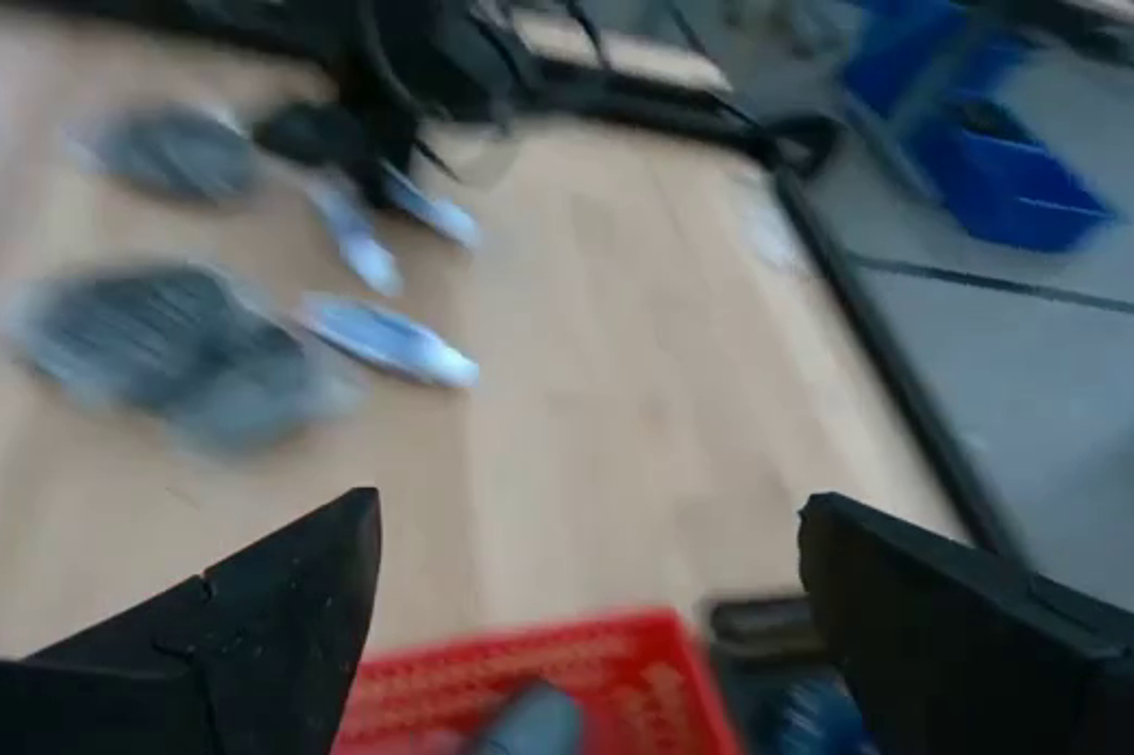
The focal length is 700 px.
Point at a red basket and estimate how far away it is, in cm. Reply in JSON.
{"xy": [623, 660], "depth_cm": 26.9}
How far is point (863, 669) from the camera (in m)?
0.087
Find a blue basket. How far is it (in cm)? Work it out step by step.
Location: (1019, 199)
Edges: (935, 120), (1068, 249)
Size in pixels = √((1068 - 935)² + (249 - 120)²) = 185 px
Actual size ≈ 71.1 cm
Depth = focal length · actual size / size in pixels = 700 · 71.1 / 185 = 269.0 cm
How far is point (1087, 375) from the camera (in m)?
2.260
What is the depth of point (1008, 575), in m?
0.073
